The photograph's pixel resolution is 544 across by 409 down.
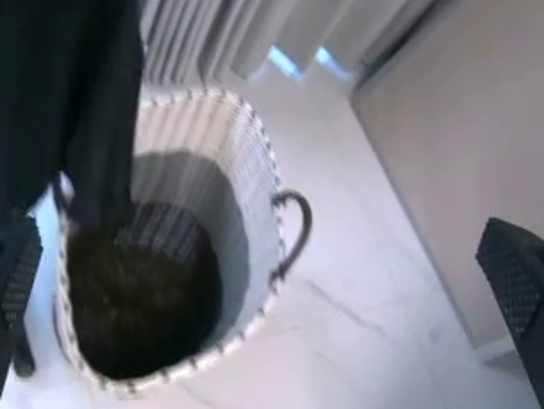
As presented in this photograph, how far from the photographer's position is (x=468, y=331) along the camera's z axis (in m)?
1.575

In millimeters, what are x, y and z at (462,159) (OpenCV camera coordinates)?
(488, -112, 1559)

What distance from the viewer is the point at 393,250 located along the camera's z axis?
1603 millimetres

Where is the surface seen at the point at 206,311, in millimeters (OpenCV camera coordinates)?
(-140, 226, 1200)

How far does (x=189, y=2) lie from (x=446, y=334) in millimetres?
1049

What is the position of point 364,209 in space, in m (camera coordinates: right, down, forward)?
(0.251, 0.017, 1.633)

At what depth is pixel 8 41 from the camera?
41.8cm

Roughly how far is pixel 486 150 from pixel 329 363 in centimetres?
65.5

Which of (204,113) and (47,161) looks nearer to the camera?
(47,161)

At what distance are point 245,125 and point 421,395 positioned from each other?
2.753ft

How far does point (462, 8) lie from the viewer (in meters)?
1.516

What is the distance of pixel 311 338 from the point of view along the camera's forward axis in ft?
4.526

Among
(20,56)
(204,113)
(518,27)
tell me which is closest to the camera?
(20,56)

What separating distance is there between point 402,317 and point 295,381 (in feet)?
1.203

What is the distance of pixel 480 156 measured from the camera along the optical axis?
1.518 m

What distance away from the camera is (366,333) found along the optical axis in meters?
1.451

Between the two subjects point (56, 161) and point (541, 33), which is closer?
point (56, 161)

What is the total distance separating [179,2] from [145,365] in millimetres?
802

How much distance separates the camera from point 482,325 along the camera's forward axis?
1547 millimetres

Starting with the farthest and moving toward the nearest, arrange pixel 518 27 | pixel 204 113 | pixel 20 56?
1. pixel 518 27
2. pixel 204 113
3. pixel 20 56

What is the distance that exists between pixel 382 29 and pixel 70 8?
1.406 meters

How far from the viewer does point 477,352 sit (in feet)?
5.110

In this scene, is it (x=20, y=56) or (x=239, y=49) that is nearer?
(x=20, y=56)
